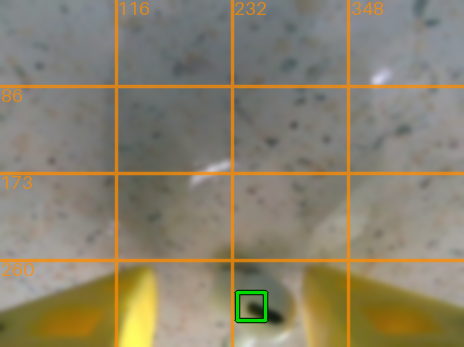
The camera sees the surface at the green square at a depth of 8.9 cm.
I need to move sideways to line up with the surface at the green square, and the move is 0.5 cm right.
